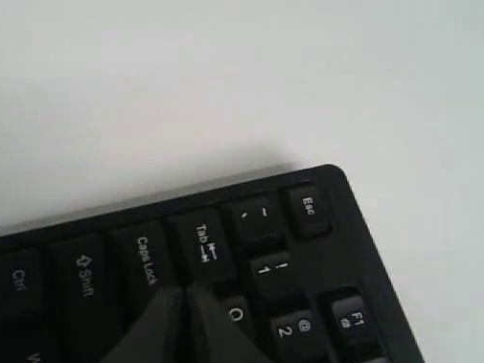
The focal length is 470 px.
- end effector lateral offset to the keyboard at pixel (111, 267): Left: 2.1 centimeters
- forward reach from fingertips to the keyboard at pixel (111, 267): 2.7 centimeters
